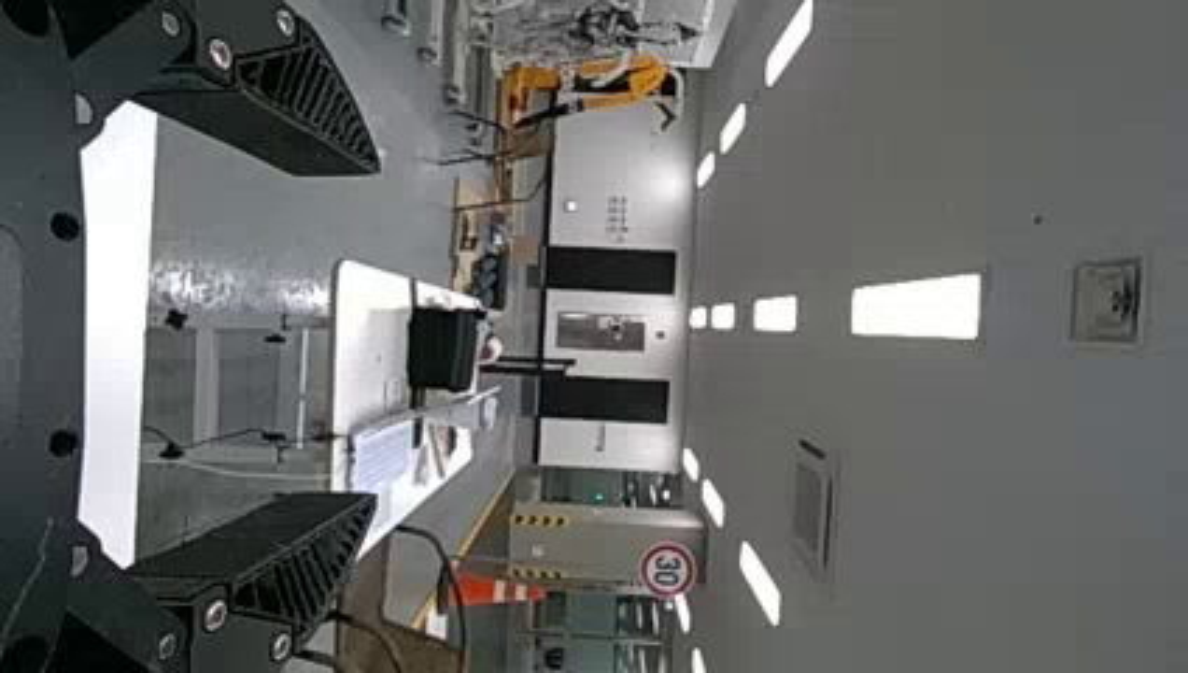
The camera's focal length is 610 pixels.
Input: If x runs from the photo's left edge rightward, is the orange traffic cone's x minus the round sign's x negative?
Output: yes
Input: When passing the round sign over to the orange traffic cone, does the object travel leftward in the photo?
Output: yes
